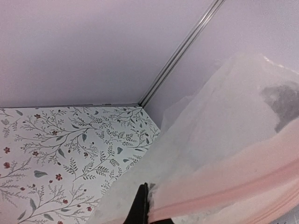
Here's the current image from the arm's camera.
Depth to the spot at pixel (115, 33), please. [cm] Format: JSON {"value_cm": 43.5}
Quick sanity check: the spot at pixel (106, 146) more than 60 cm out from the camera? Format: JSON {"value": false}
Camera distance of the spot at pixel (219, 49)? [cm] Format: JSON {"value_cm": 60.2}
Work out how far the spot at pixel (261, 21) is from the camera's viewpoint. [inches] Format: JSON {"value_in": 18.8}
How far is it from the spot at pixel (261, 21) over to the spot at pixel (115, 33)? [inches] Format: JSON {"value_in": 23.2}
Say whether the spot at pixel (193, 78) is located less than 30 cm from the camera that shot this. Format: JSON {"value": false}
